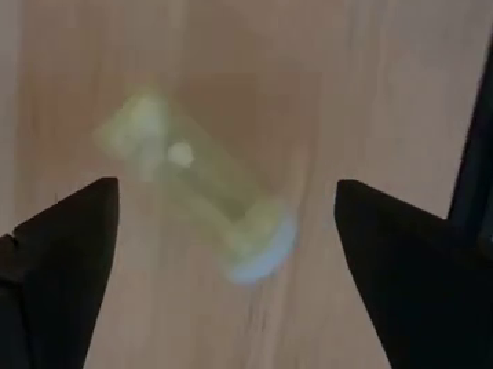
Pointing the fingers straight at the pale yellow translucent medicine bottle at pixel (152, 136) calls for a shift of 2.4 centimeters left and 0.2 centimeters up.
The fingertips would come level with the pale yellow translucent medicine bottle after a forward move of 3.9 centimeters.
